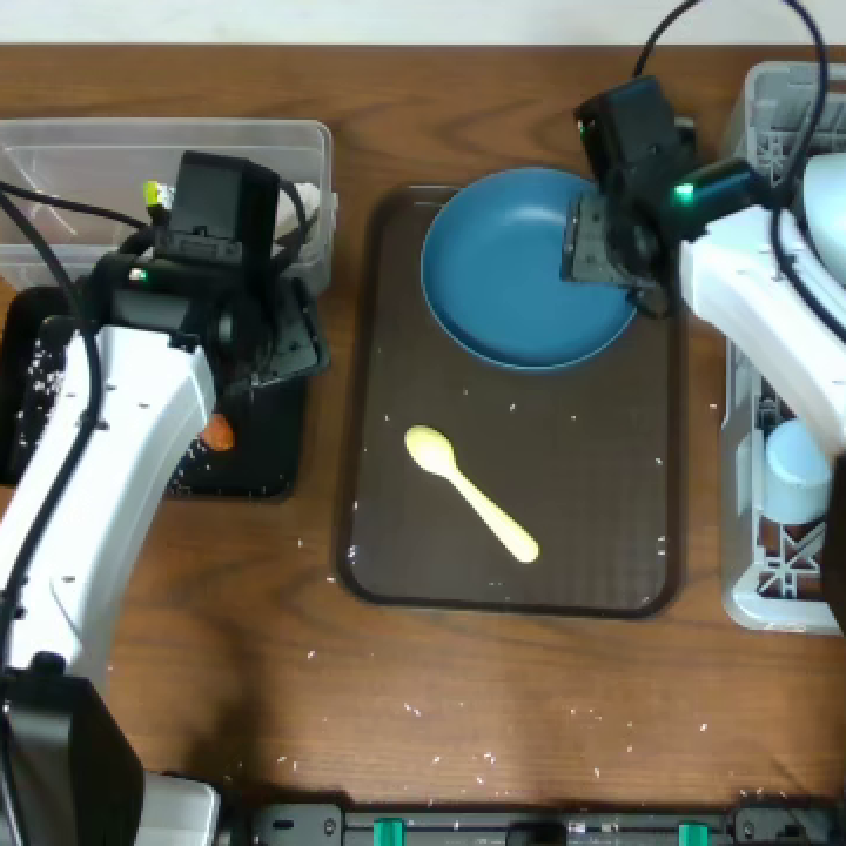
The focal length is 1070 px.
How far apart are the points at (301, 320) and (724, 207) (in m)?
0.287
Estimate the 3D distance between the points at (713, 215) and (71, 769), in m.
0.436
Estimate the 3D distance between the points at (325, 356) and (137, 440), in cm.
26.7
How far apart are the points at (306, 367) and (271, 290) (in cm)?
5.7
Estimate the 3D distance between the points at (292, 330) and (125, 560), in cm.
27.1
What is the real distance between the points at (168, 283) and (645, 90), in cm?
32.7
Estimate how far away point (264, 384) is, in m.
0.727
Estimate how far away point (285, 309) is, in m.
0.725
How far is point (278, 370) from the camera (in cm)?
72.4
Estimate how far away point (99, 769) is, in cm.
43.7
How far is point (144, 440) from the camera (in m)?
0.493
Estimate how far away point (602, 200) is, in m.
0.805
